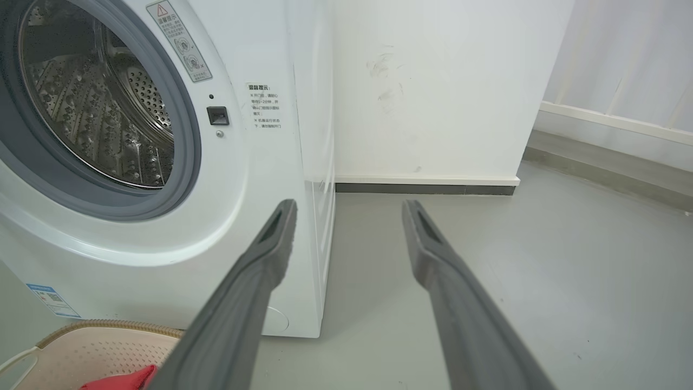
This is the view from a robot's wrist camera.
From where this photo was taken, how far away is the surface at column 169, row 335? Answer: 43.1 cm
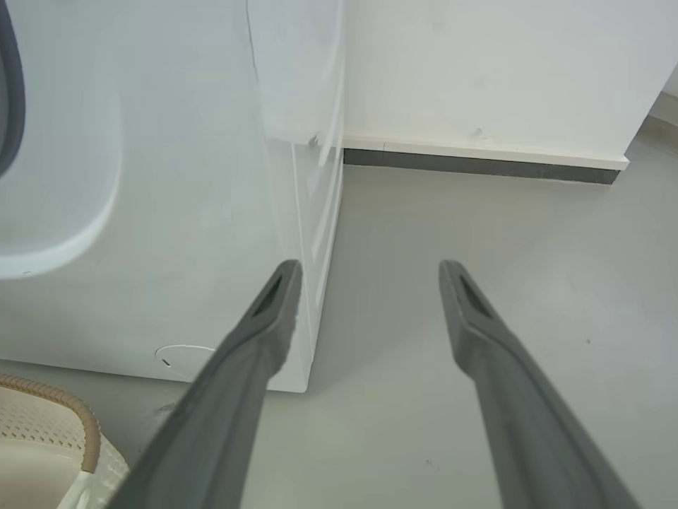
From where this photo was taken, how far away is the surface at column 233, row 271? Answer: 28.4 cm
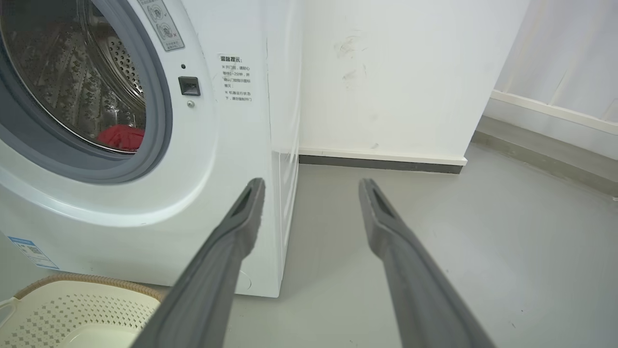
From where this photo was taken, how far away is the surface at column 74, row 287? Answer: 42.4 cm
